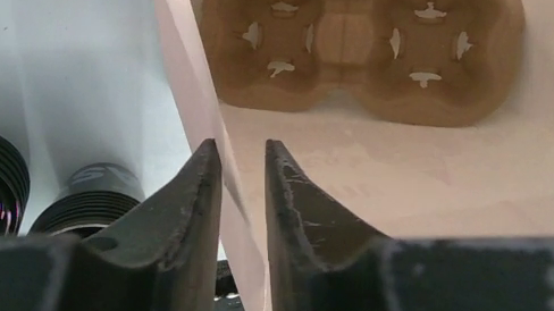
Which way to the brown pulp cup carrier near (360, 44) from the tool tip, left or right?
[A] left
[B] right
B
